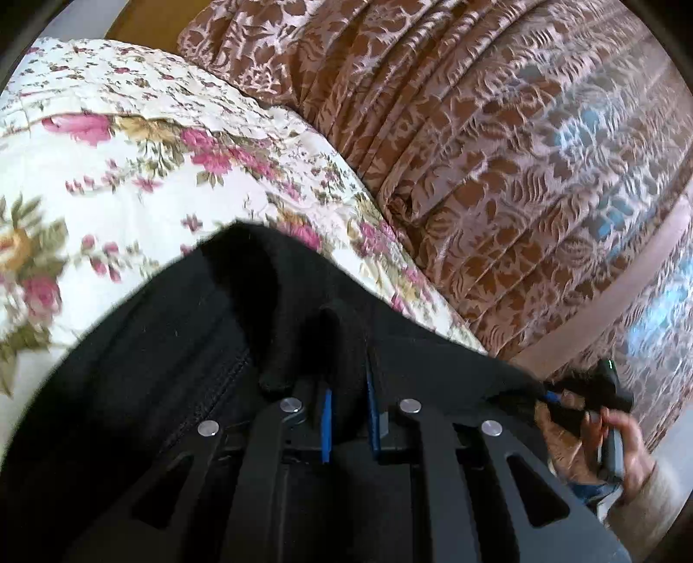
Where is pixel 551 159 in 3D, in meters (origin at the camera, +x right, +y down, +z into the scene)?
(0.378, -0.240, 0.333)

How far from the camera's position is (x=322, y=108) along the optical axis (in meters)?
0.411

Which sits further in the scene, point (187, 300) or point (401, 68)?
point (401, 68)

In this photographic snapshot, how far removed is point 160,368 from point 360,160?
1.561ft

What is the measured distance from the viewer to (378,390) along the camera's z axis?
88 millimetres

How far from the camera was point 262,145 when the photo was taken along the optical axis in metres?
0.296

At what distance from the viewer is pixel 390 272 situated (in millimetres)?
347

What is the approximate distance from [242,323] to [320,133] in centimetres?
45.0

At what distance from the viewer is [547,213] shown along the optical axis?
39.1cm

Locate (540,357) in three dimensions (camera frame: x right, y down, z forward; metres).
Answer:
(0.477, 0.166, 0.509)

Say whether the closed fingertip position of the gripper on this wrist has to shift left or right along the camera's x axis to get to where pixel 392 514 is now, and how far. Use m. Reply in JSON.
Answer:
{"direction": "right", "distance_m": 0.019}

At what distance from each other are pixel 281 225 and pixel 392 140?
317 millimetres

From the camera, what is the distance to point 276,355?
11.3cm

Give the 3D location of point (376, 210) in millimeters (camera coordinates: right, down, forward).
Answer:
(58, -146, 474)

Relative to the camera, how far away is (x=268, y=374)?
108 mm

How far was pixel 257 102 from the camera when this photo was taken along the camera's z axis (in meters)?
0.388

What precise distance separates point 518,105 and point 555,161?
12.5cm

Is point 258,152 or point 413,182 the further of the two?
point 413,182

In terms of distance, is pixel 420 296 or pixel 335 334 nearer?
pixel 335 334

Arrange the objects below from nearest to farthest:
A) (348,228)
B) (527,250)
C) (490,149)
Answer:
(348,228) → (490,149) → (527,250)

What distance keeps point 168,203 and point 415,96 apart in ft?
1.397

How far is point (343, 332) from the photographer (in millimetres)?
111

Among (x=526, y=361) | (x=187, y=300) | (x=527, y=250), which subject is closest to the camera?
(x=187, y=300)

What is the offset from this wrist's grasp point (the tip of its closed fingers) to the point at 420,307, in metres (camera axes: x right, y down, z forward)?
(0.102, -0.011, 0.220)

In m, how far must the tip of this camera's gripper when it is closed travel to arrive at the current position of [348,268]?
0.147

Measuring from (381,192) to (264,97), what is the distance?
29.7cm

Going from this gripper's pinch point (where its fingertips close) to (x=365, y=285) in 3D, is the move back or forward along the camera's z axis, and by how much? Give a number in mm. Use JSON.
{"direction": "forward", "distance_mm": 142}
